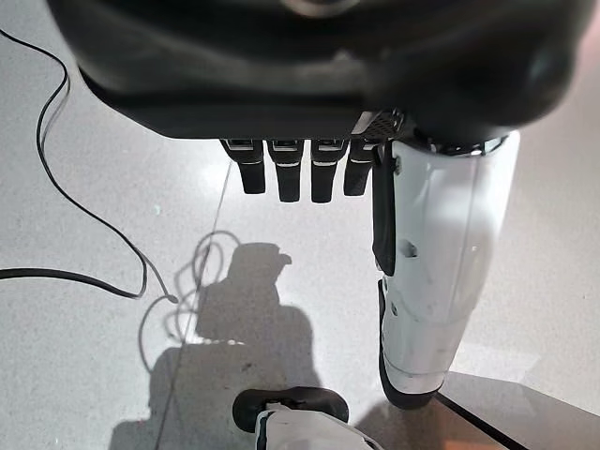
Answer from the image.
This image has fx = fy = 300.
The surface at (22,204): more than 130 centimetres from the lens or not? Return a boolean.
false
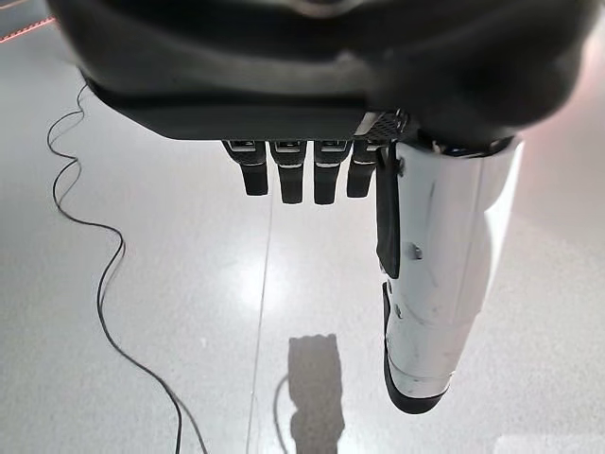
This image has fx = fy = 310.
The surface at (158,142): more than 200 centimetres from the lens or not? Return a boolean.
false
